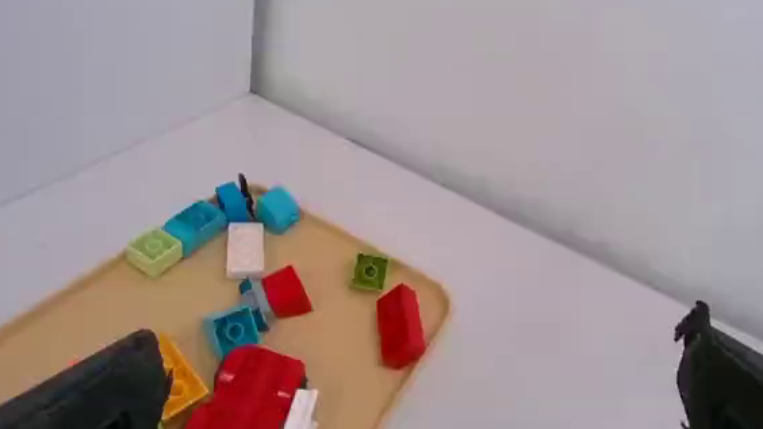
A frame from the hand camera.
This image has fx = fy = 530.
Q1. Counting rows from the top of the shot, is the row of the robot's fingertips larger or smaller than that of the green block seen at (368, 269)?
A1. Larger

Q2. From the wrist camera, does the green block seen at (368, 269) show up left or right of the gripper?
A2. Left

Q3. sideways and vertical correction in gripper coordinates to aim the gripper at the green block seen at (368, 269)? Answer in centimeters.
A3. Left: 4.9 cm and down: 23.5 cm

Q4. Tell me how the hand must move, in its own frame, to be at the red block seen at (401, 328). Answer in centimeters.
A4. Left: 1.6 cm, down: 24.0 cm and forward: 26.2 cm

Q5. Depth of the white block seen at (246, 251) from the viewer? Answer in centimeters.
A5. 48.7 cm

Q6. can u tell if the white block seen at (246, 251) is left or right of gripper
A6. Left

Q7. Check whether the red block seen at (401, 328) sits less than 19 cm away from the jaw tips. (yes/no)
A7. No

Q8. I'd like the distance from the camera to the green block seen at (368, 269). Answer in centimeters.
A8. 49.8 cm

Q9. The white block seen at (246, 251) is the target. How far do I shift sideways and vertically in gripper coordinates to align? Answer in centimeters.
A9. Left: 16.1 cm and down: 21.3 cm

